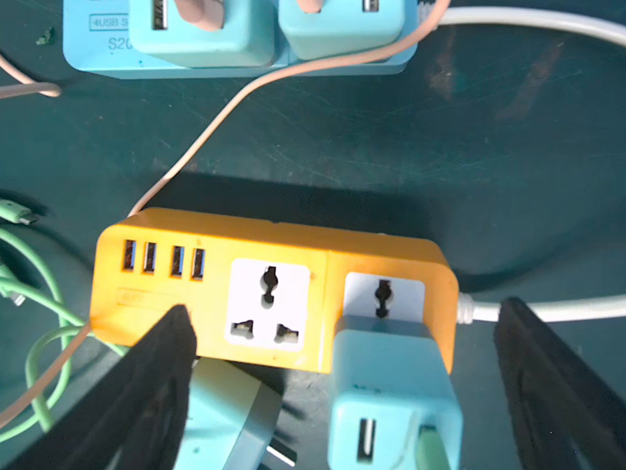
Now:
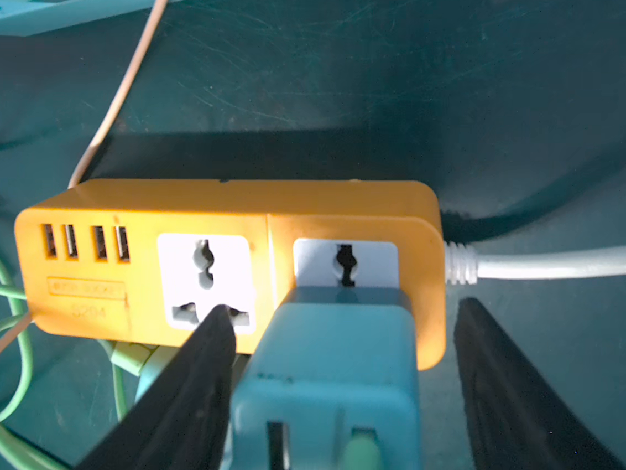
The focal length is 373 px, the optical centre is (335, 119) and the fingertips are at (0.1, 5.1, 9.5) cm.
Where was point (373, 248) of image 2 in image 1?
[406, 285]
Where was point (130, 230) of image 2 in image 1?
[209, 252]
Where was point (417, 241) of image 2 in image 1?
[440, 282]
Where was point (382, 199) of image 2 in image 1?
[412, 249]
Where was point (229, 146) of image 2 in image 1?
[283, 195]
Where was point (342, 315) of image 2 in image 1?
[390, 340]
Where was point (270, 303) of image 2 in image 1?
[319, 325]
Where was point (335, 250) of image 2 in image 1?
[377, 284]
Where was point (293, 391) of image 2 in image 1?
[381, 398]
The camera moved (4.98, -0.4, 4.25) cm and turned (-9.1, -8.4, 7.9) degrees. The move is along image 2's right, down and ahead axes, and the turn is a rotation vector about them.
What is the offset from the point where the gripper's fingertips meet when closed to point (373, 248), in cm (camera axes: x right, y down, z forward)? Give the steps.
In image 1: (406, 285)
Lens distortion: small
Without the rotation = (406, 285) rotated by (9.1, 8.4, -7.9) degrees = (477, 209)
Disparity in x = 477 - 373 = 104 px
Pixels from centre = 477 - 335 = 142 px
Depth = (focal length * move right - pixels from centre * move ahead) / disparity = (373 * 4.98 - 142 * 4.25) / 104 = (1857.54 - 603.5) / 104 = 1254.04 / 104 = 12.1 cm
Right of the camera ~ 1.2 cm
Down from the camera ~ 3.9 cm
From the fingertips = (right, down, depth) - fingertips = (1.2, 3.9, 12.1) - (0.1, 5.1, 9.5) = (1.1, -1.2, 2.6) cm
Between the fingers? no
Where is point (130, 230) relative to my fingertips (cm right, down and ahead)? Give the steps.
In image 1: (209, 252)
Lens distortion: small
Without the rotation = (209, 252) rotated by (9.1, 8.4, -7.9) degrees = (285, 196)
Disparity in x = 285 - 130 = 155 px
Pixels from centre = 285 - 335 = -50 px
Depth = (focal length * move right - pixels from centre * move ahead) / disparity = (373 * 4.98 - (-50) * 4.25) / 155 = (1857.54 - (-212.5)) / 155 = 2070.04 / 155 = 13.4 cm
Right of the camera ~ -7.4 cm
Down from the camera ~ 3.7 cm
From the fingertips = (right, down, depth) - fingertips = (-7.4, 3.7, 13.4) - (0.1, 5.1, 9.5) = (-7.5, -1.4, 3.9) cm
Between the fingers? no
